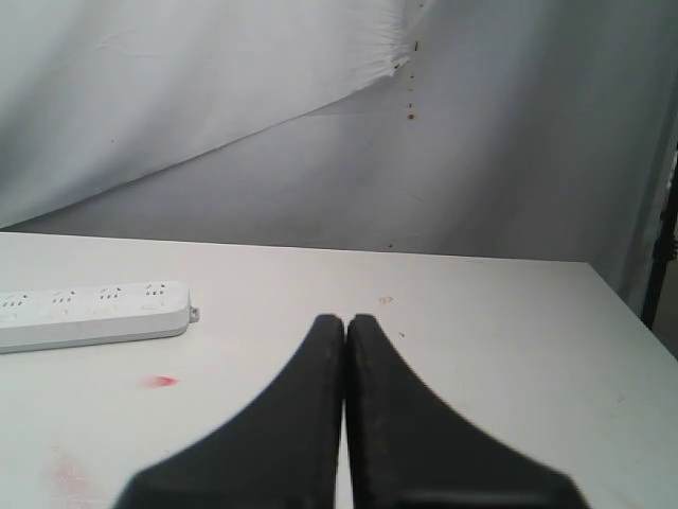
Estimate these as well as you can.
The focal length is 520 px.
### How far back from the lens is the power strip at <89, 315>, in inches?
approximately 19.4 inches

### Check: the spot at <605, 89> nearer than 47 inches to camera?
yep

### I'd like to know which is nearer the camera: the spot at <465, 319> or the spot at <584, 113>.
the spot at <465, 319>

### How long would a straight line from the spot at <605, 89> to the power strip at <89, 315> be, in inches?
approximately 35.5 inches

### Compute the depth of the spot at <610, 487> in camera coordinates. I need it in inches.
approximately 14.9 inches

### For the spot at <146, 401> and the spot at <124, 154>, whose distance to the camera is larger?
the spot at <124, 154>

